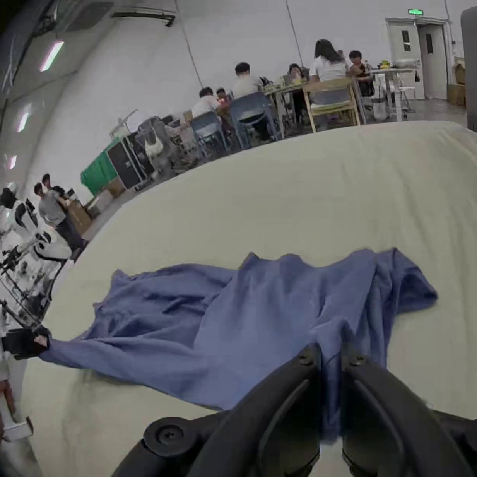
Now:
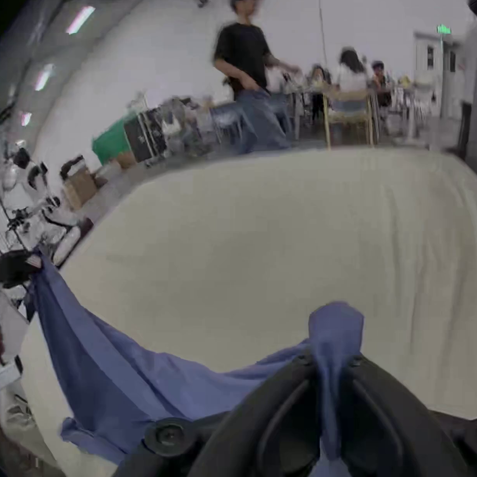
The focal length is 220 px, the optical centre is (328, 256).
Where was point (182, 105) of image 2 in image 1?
[163, 124]
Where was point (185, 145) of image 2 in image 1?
[171, 163]
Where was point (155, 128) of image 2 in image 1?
[139, 151]
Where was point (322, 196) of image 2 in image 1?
[313, 177]
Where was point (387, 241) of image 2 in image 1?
[405, 214]
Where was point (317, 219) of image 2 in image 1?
[311, 202]
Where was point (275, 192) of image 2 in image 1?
[258, 182]
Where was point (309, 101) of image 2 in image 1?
[290, 100]
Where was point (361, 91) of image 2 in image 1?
[341, 79]
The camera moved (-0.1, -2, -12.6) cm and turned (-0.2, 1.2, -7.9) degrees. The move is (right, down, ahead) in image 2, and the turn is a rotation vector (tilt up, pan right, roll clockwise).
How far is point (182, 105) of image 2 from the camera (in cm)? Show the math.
In image 1: (163, 124)
Lens distortion: too large to triangulate
Depth by eye: about 234.0 cm
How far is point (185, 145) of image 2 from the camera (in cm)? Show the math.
In image 1: (171, 163)
Lens distortion: too large to triangulate
Depth by eye: about 286.4 cm
